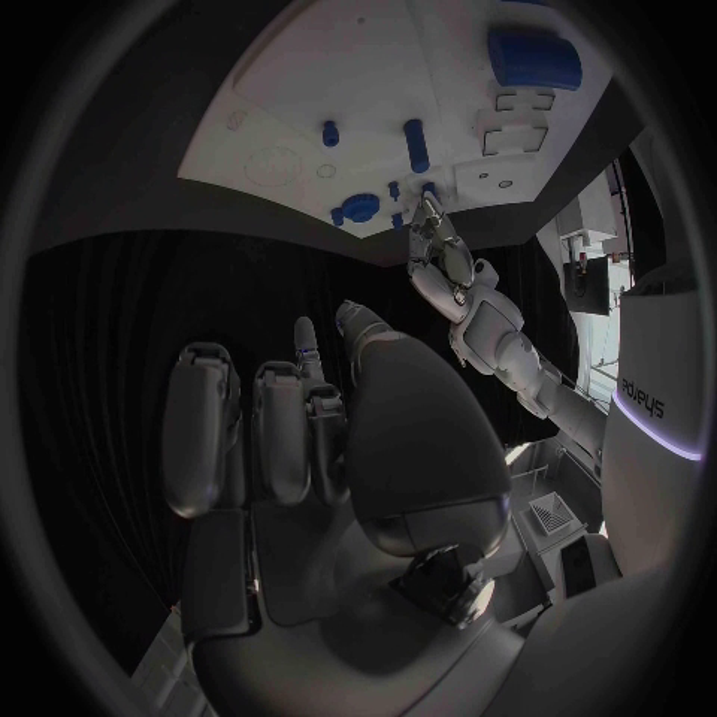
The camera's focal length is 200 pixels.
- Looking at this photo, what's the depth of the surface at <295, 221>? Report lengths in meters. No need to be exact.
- 0.31 meters
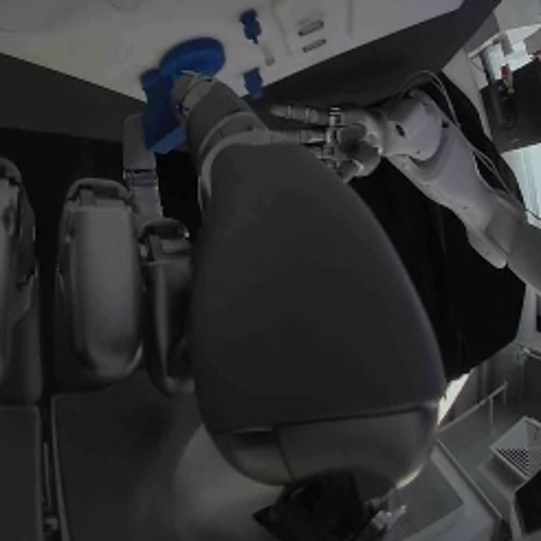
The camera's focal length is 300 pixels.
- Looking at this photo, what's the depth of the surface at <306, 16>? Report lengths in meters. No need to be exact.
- 0.21 meters
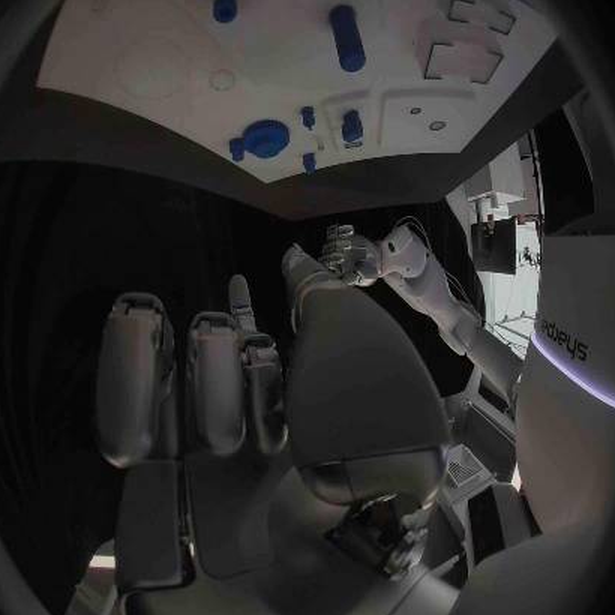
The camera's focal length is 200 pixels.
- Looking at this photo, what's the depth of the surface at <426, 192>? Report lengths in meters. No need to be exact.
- 0.53 meters
